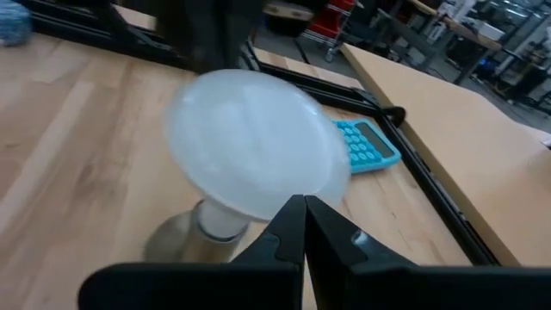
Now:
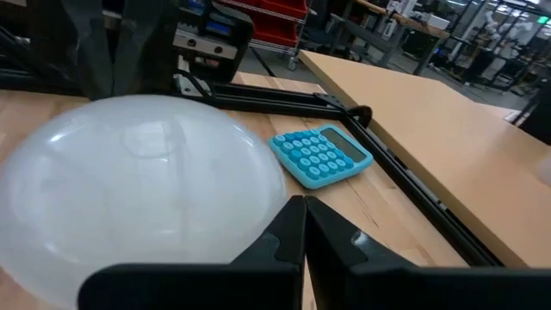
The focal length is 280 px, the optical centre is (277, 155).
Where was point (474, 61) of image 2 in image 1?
[523, 78]
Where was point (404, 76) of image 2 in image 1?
[444, 84]
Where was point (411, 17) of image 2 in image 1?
[462, 23]
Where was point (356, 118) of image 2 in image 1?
[390, 117]
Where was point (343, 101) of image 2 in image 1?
[379, 99]
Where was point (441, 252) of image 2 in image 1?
[449, 251]
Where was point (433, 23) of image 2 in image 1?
[485, 32]
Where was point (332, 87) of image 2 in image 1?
[370, 84]
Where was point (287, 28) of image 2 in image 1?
[330, 18]
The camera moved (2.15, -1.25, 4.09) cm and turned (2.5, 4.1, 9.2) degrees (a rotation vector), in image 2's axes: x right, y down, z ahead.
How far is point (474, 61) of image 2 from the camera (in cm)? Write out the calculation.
In image 1: (523, 78)
Lens distortion: small
With the camera's turn undone = (523, 78) rotated by (-2.5, -4.1, -9.2) degrees = (474, 61)
Disparity in x = 474 - 474 = 0 px, too small to triangulate
Estimated depth ≈ 451.2 cm
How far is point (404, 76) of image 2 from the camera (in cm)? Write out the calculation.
In image 1: (444, 84)
Lens distortion: small
With the camera's turn undone = (444, 84) rotated by (-2.5, -4.1, -9.2) degrees = (405, 76)
Disparity in x = 405 - 404 = 1 px, too small to triangulate
Estimated depth ≈ 106.4 cm
